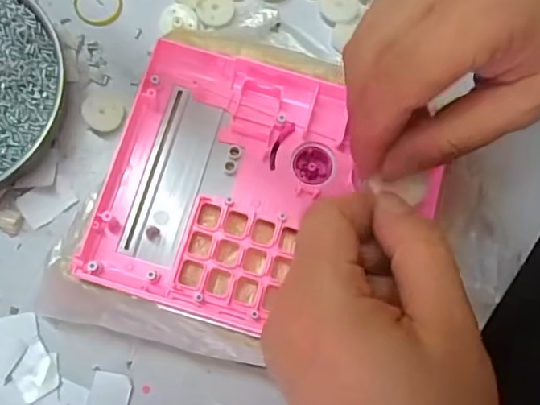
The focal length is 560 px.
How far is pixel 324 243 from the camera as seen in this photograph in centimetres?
19.8

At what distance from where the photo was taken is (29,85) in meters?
0.307

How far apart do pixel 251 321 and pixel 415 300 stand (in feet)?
0.332

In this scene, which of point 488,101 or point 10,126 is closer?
point 488,101

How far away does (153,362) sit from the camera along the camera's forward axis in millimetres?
298

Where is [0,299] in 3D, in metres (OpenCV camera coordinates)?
(-0.147, 0.053, 0.295)

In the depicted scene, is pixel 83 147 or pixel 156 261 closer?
pixel 156 261

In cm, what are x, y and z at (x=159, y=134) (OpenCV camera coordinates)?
(-5.9, -3.7, 29.3)

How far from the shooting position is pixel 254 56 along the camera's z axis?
0.297m

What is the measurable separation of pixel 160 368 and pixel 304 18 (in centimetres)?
22.4

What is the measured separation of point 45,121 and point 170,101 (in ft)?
0.250

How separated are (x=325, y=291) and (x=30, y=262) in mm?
189

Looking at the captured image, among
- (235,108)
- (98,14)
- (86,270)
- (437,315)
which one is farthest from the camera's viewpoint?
(98,14)

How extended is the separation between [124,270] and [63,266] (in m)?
0.031

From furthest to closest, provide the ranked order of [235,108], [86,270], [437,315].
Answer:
1. [235,108]
2. [86,270]
3. [437,315]

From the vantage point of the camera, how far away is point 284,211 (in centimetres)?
28.6

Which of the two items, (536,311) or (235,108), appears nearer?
(235,108)

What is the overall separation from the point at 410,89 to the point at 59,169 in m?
0.210

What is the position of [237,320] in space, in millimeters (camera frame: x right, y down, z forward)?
(-16, 57, 269)

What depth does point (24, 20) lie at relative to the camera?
1.006ft

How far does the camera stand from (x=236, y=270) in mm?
277

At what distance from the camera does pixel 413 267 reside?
0.195 metres

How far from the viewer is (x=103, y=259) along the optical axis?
0.271 meters
